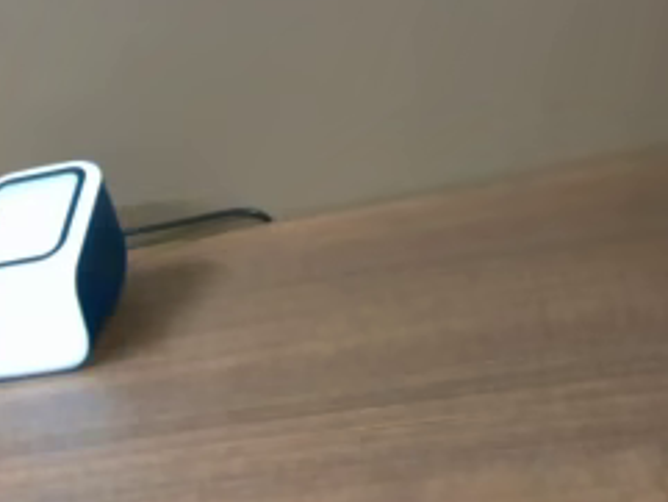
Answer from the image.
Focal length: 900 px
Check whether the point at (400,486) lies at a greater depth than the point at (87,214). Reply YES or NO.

NO.

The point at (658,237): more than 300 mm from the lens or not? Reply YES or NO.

YES.

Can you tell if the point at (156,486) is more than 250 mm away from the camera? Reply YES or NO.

YES.

